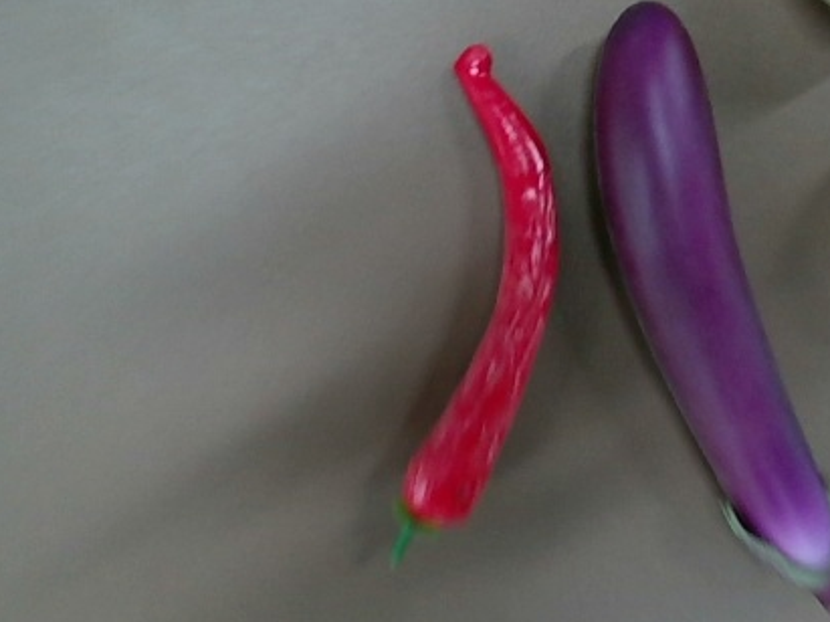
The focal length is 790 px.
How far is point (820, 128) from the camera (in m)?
0.28
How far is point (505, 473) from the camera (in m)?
0.30
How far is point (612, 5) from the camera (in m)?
0.25
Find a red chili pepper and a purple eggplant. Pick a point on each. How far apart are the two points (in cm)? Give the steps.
Red chili pepper: pixel (447, 473), depth: about 27.3 cm
Purple eggplant: pixel (663, 192), depth: about 23.9 cm
Offset in the image plane: about 11.2 cm
Depth offset = 27.3 - 23.9 = 3.4 cm
Total distance = sqrt(offset in the image plane^2 + depth offset^2) = sqrt(11.2^2 + 3.4^2) = 11.7 cm
